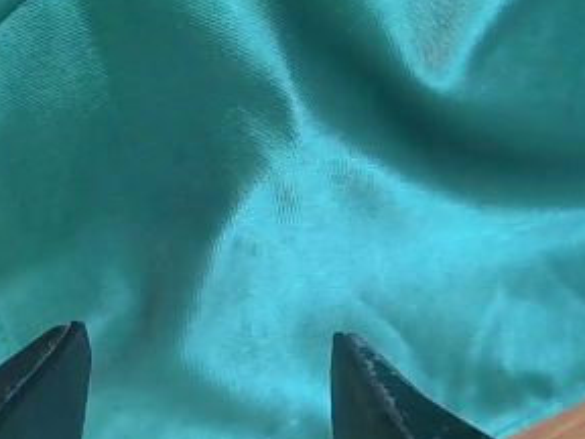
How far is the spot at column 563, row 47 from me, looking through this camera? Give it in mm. 223 mm
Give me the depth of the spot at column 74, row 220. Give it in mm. 182 mm
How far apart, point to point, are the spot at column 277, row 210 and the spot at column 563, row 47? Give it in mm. 93 mm
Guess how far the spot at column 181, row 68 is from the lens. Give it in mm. 178 mm
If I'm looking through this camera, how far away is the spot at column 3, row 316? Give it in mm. 185 mm
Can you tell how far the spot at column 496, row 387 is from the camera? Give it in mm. 273 mm
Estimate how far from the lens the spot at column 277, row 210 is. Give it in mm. 205 mm
